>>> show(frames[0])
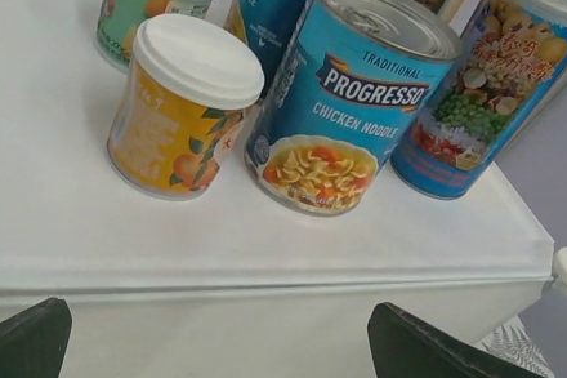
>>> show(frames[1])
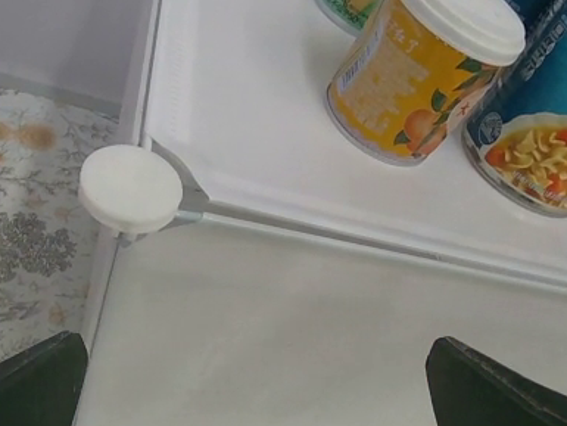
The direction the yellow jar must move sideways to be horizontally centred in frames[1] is left.
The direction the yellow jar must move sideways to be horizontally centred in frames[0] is right.
